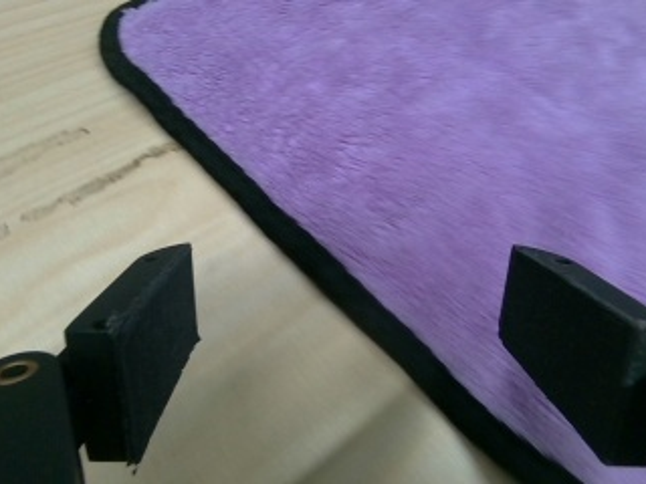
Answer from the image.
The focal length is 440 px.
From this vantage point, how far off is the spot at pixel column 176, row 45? 7.0 inches
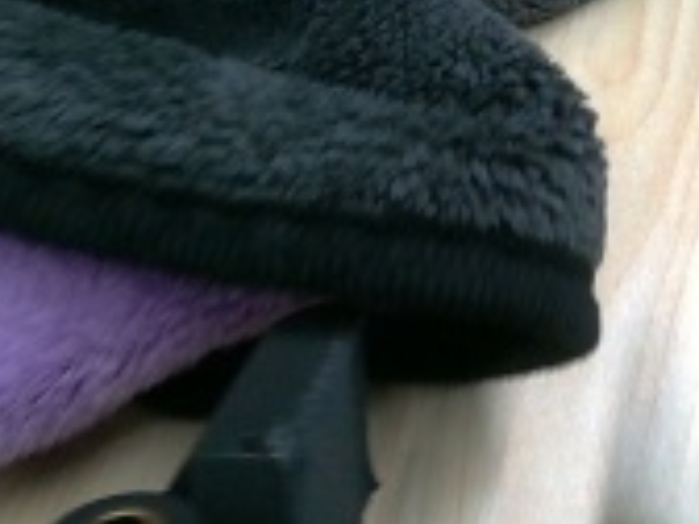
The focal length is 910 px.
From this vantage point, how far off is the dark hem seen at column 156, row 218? 3.6 inches
